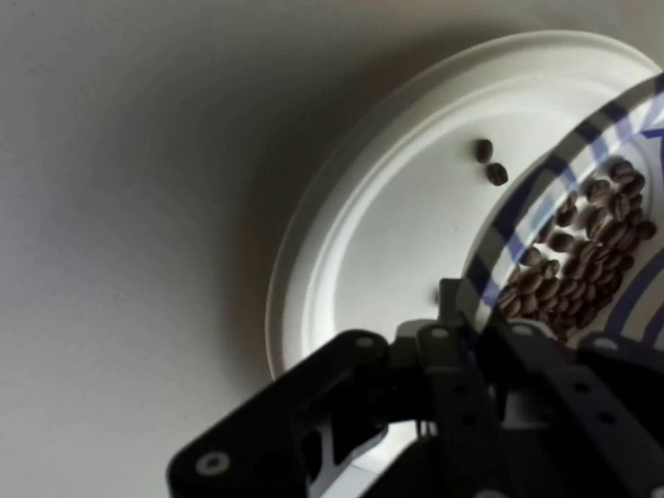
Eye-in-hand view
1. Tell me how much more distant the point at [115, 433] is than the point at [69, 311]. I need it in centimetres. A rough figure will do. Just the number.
3
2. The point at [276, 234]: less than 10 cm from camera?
Nope
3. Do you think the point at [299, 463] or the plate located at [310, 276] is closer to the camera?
point at [299, 463]
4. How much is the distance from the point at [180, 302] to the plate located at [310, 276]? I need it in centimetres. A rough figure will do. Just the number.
5
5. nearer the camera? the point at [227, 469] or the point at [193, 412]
point at [227, 469]
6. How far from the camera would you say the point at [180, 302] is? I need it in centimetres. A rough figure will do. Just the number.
20
